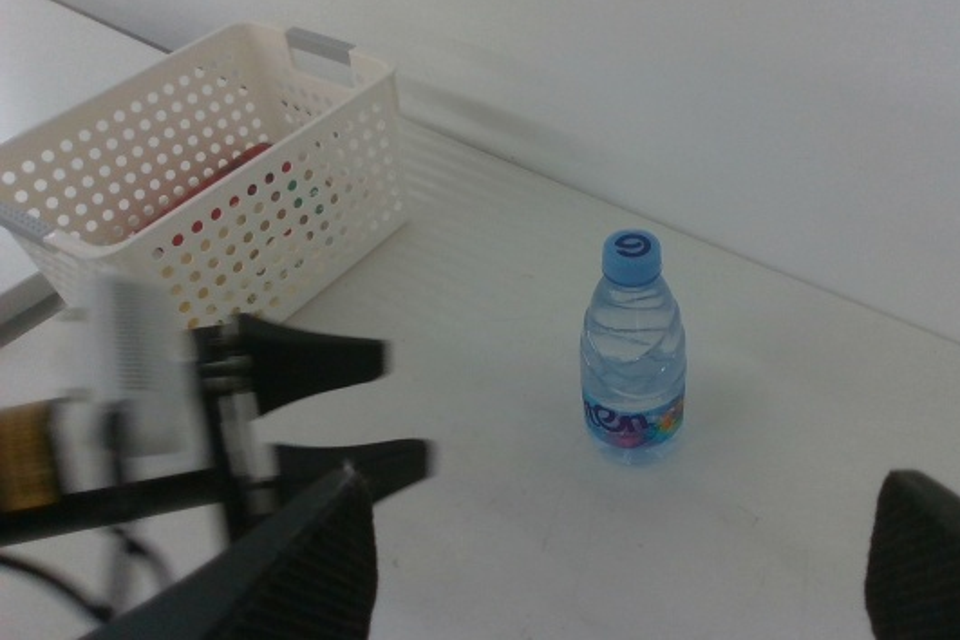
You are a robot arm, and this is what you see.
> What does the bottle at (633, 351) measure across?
approx. 2.4 in
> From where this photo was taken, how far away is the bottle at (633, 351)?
approx. 18.0 in
